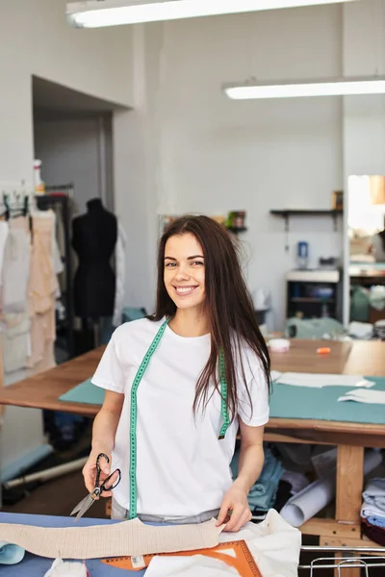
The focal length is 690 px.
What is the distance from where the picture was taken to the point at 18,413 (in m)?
4.47

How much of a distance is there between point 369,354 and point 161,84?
4.04m

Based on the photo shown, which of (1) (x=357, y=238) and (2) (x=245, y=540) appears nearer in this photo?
(2) (x=245, y=540)

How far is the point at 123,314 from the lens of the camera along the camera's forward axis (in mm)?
5863

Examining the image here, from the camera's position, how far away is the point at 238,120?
259 inches

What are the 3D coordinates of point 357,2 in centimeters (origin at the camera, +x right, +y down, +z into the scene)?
(140, -242, 581)

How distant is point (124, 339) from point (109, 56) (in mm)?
4471

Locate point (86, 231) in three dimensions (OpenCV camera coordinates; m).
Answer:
(-0.82, -0.44, 5.30)

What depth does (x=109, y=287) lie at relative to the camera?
5.41 meters

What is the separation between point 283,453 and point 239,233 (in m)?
3.83

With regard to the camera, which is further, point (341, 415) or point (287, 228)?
point (287, 228)

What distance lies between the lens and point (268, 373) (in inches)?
66.9

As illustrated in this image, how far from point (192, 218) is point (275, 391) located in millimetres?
1249

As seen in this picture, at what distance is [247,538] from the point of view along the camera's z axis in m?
1.46

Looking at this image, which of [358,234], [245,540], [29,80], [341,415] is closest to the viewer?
[245,540]

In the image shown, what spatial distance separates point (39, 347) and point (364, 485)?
2.50 meters

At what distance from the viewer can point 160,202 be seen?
6.58 meters

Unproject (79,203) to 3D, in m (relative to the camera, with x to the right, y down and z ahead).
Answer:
(-1.10, -0.83, 6.66)

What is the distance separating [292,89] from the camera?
15.2ft

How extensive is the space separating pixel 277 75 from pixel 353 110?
83 cm

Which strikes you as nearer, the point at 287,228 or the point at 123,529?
the point at 123,529

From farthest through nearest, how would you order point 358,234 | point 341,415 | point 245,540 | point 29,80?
point 358,234 → point 29,80 → point 341,415 → point 245,540

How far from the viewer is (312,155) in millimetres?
6332
